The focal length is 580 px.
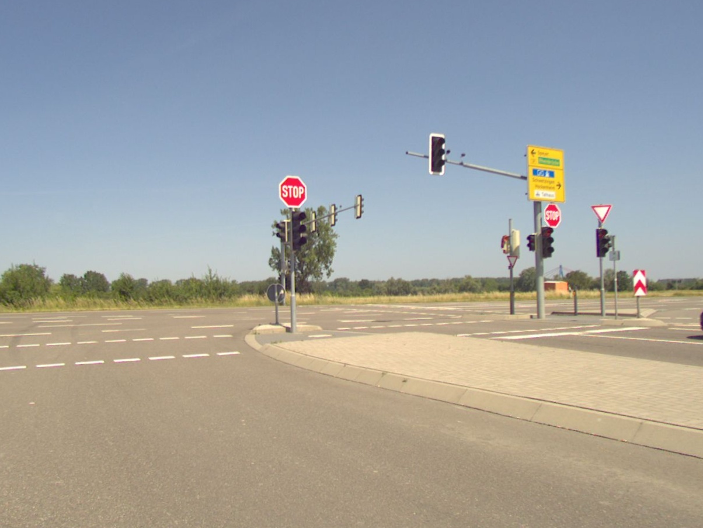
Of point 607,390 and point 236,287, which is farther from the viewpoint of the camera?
point 236,287

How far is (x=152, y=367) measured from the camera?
32.1 ft

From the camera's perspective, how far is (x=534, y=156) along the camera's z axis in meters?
22.9

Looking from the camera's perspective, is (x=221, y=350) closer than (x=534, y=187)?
Yes

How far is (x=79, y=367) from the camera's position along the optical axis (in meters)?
9.99

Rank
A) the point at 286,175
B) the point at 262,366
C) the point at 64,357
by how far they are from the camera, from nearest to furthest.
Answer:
the point at 262,366 < the point at 64,357 < the point at 286,175

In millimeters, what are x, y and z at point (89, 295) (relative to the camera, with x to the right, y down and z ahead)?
(-17585, 2039, 37341)

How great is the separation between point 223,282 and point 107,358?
31.5 meters

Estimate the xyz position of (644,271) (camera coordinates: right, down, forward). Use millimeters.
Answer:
(8847, 230, 19031)

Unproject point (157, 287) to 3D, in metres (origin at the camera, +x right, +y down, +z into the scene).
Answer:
(-13.69, 1.64, 39.79)

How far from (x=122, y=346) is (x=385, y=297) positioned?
35273mm

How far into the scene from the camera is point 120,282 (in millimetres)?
38720

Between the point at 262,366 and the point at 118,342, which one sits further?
the point at 118,342

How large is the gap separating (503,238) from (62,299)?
27483 millimetres

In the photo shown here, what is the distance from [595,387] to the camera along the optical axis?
22.0ft

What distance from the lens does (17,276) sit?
35053 millimetres

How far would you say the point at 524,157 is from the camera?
73.4ft

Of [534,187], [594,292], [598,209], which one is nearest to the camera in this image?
[534,187]

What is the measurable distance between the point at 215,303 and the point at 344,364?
3230cm

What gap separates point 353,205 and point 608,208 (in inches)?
545

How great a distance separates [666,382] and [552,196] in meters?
17.4

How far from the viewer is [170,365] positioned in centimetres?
1012

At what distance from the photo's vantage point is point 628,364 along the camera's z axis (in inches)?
328
